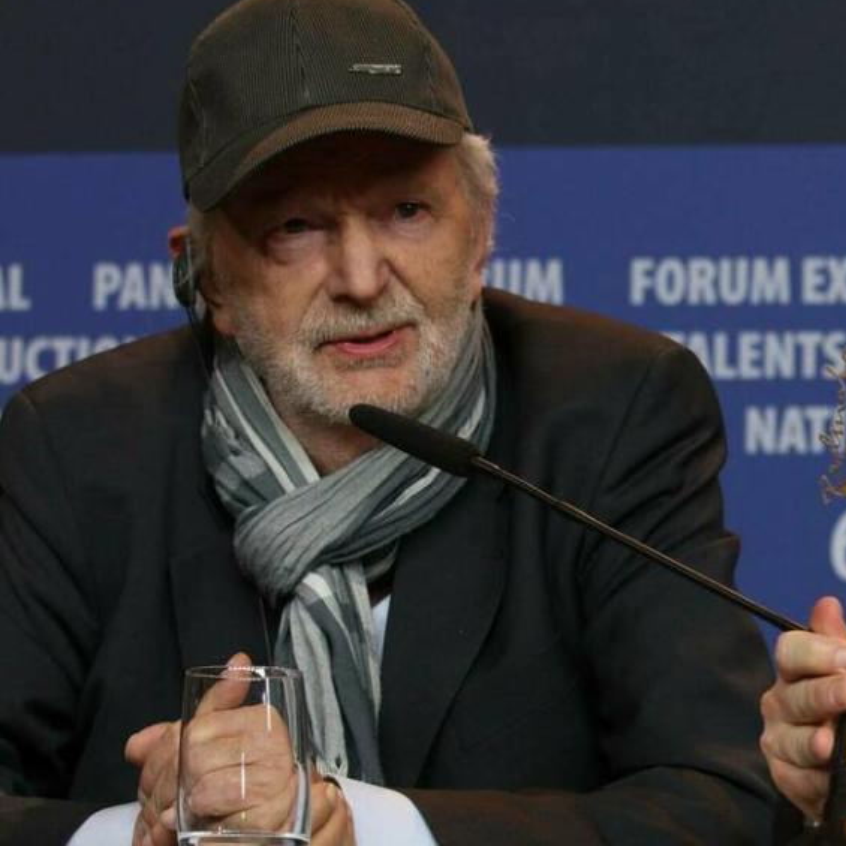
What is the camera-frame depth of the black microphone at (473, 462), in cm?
484.8
